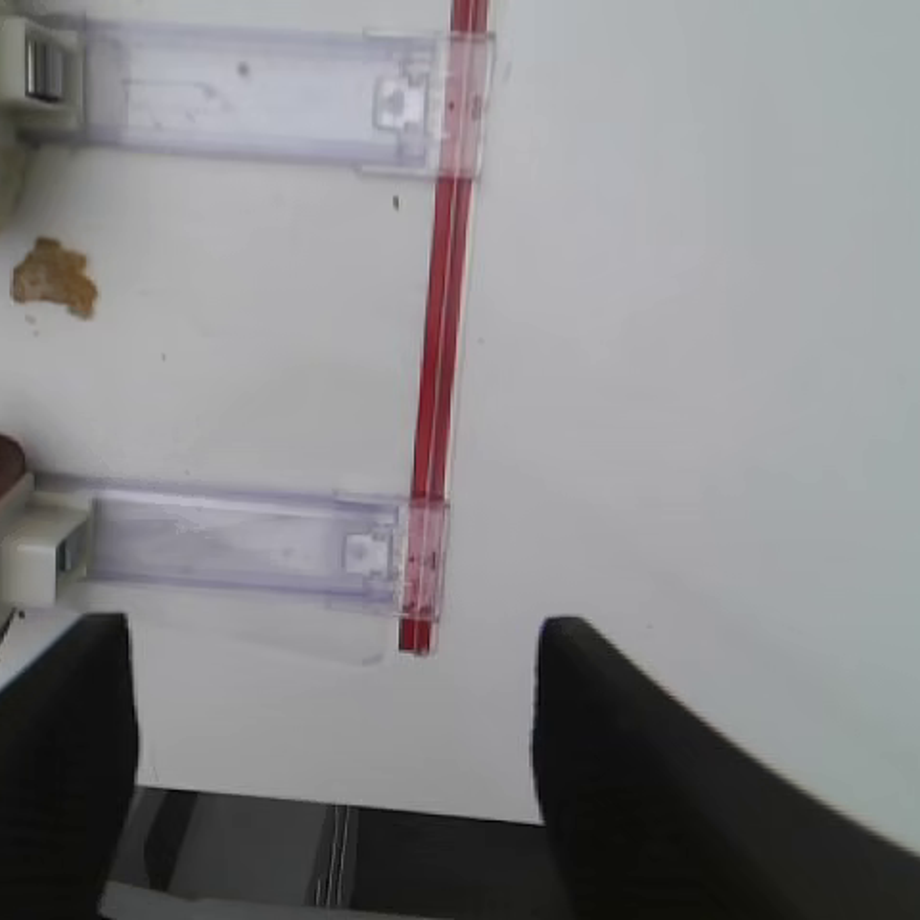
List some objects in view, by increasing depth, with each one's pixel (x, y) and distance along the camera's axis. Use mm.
red strip: [449, 250], 277 mm
brown food crumb: [52, 273], 284 mm
clear plastic rail: [351, 551], 297 mm

